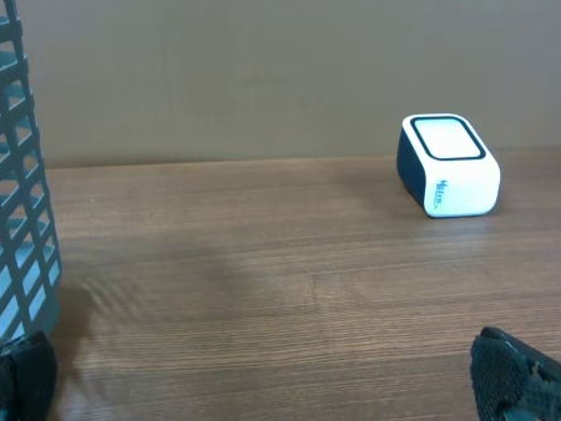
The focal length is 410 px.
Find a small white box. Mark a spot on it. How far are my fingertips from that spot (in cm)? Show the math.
Where the fingertips would meet: at (263, 352), depth ≈ 9.5 cm
Small white box: at (448, 166), depth ≈ 45.2 cm
Ahead = object depth - fingertip depth = 45.2 - 9.5 = 35.7 cm
Right of the fingertips ≈ 20.3 cm
Down from the fingertips ≈ -8.2 cm
Total distance = √(ahead² + right² + down²) = √(35.7² + 20.3² + (-8.2)²) = 41.9 cm
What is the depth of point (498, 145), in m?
0.652
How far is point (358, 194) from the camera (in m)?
0.525
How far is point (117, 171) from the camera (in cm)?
60.1
